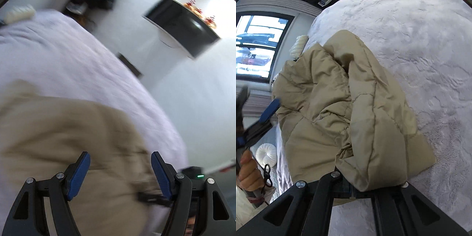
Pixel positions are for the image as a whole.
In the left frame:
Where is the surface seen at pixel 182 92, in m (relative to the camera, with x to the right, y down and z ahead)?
(0.705, -0.294, 1.078)

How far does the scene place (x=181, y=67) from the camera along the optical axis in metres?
0.972

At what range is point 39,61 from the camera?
32.1 cm

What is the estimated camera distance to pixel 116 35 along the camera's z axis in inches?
47.35

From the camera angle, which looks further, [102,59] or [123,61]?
[123,61]

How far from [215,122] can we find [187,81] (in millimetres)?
587

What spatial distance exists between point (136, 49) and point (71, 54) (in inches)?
39.64

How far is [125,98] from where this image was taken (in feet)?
1.491

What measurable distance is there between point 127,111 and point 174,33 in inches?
41.39

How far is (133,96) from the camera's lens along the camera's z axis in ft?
1.591

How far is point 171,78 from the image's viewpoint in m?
1.086

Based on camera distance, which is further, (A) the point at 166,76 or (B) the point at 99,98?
(A) the point at 166,76

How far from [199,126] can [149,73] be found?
0.869 m

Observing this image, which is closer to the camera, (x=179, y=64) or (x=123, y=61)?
(x=179, y=64)

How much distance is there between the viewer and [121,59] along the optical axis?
4.343 ft

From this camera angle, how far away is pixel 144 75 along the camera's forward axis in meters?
1.248

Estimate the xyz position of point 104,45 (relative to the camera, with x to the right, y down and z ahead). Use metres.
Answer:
(-0.189, -1.041, 1.351)
